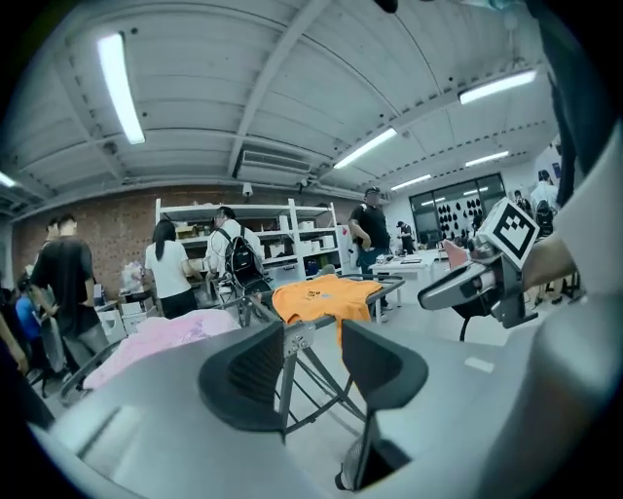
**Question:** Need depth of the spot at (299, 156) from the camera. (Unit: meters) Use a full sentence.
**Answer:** Relative to the camera, the spot at (299, 156) sits at a depth of 2.50 metres.

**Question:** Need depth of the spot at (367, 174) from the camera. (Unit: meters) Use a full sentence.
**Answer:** Relative to the camera, the spot at (367, 174) sits at a depth of 3.61 metres.

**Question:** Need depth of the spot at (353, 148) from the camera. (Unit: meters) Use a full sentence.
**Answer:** Relative to the camera, the spot at (353, 148) sits at a depth of 2.32 metres.

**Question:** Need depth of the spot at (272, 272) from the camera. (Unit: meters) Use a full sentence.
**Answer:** Relative to the camera, the spot at (272, 272) sits at a depth of 2.03 metres.

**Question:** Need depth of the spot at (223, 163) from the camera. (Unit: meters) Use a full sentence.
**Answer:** Relative to the camera, the spot at (223, 163) sits at a depth of 2.20 metres.

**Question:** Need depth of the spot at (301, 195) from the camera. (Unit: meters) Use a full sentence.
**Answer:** Relative to the camera, the spot at (301, 195) sits at a depth of 3.34 metres.

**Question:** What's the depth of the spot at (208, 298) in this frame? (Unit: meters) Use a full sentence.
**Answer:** From where the picture was taken, the spot at (208, 298) is about 1.51 metres away.

